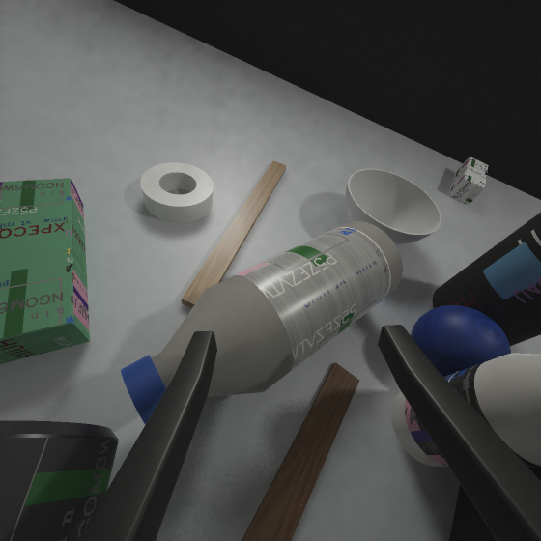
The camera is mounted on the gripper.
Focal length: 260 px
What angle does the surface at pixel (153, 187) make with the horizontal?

0°

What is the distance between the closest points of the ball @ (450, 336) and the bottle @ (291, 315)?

0.026 meters

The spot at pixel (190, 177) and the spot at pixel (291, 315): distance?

0.181 meters

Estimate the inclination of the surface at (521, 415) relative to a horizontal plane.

69°

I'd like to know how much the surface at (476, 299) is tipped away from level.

90°

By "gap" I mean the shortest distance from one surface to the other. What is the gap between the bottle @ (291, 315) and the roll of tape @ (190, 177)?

0.091 meters

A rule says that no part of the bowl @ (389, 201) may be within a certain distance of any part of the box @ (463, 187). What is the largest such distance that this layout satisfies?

0.127 meters

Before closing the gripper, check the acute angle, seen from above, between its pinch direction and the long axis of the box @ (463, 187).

55°

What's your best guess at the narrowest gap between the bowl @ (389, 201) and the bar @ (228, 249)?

0.075 meters

